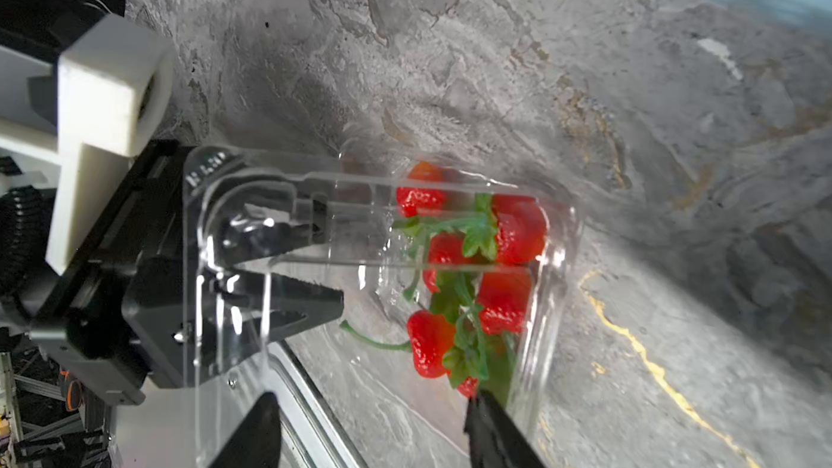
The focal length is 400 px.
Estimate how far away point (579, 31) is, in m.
0.14
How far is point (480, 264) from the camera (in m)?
0.14
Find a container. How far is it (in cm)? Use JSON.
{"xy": [389, 420], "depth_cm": 21.5}
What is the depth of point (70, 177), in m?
0.13
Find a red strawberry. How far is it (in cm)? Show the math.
Pixel: (504, 291)
Edges: (502, 272), (505, 331)
Apparent span = sqrt((505 - 502)^2 + (331 - 272)^2) = 59 px
True span: about 2.0 cm
Depth = focal length * true span / apparent span = 400 * 2.0 / 59 = 13.6 cm
